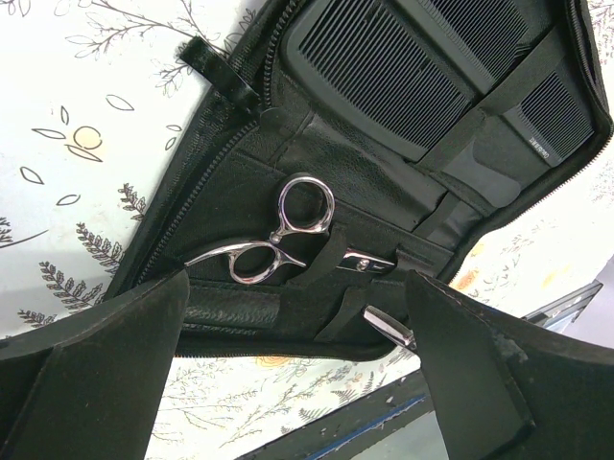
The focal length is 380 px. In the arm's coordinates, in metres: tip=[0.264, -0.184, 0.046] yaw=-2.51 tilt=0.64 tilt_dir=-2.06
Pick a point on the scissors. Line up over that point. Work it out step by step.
Scissors: pixel (357, 261)
Where the gripper would land: (272, 254)
Offset right in the picture: about 0.052 m
Offset up in the picture: about -0.027 m
Picture right, in the arm's axes = (cos(yaw), sin(yaw)) = (cos(-2.51), sin(-2.51)) = (-0.807, -0.590)
Picture up, in the arm's axes = (-sin(yaw), cos(yaw)) = (0.590, -0.807)
Move = offset right * picture right + offset up * picture up = 0.052 * (-0.807, -0.590) + (-0.027) * (0.590, -0.807) = (-0.058, -0.009) m
Target = tip + move = (0.264, -0.184) + (-0.058, -0.009) = (0.206, -0.193) m
Distance to move = sqrt((-0.058)^2 + (-0.009)^2) = 0.059 m
Lined up before the move (within 0.02 m)? 0.059 >= 0.02, so no
